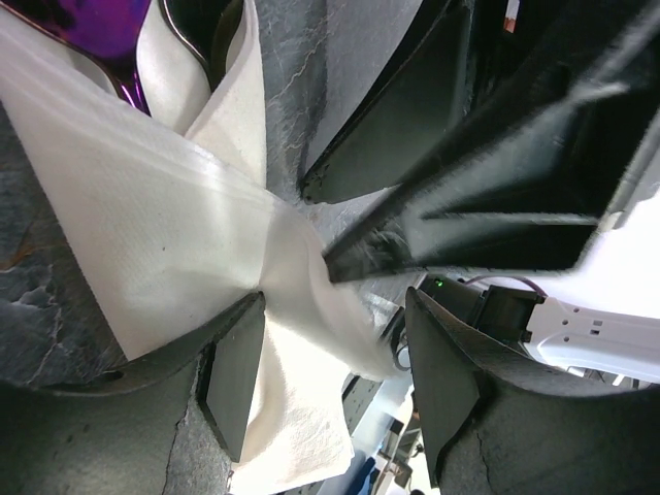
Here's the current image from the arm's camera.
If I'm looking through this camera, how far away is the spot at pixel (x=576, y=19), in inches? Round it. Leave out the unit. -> 3
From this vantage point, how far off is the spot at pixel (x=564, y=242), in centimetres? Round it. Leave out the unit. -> 12
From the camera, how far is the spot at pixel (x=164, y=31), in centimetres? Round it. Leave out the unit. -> 8
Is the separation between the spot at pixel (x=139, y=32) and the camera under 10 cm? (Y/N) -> Y
